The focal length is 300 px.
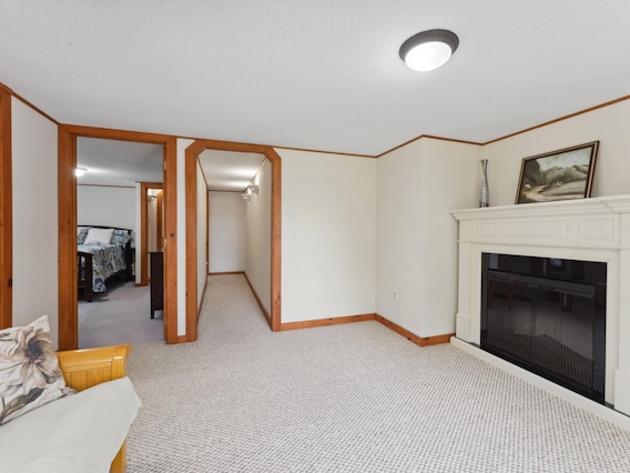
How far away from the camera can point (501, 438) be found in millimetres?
1704

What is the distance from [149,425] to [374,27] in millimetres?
2570

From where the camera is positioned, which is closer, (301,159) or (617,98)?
(617,98)

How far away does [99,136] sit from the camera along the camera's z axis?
2.98m

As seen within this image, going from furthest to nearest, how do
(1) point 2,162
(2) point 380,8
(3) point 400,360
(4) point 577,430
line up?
(3) point 400,360, (1) point 2,162, (4) point 577,430, (2) point 380,8

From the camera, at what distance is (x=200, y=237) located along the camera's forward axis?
5.00 m

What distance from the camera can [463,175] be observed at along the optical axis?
320cm

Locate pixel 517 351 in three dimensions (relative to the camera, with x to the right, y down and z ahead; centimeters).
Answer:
(179, 101, 256)

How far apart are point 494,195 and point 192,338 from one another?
3593mm

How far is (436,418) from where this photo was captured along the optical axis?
6.24 ft

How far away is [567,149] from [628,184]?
0.51 metres

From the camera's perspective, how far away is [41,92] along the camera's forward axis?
7.29 ft

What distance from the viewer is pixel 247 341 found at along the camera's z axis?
10.8 ft

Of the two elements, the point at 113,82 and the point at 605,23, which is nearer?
the point at 605,23

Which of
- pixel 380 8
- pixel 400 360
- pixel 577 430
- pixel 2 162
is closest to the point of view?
pixel 380 8

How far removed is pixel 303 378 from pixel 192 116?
241 centimetres

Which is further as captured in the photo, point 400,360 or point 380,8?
point 400,360

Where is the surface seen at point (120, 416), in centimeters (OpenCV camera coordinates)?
(-87, 80, 136)

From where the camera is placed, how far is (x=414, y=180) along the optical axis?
10.4 feet

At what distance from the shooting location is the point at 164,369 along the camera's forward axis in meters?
2.63

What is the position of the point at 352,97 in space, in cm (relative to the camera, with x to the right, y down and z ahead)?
(28, -102, 218)

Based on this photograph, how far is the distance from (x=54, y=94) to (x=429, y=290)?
3598 mm

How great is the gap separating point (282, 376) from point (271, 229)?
5.75 feet
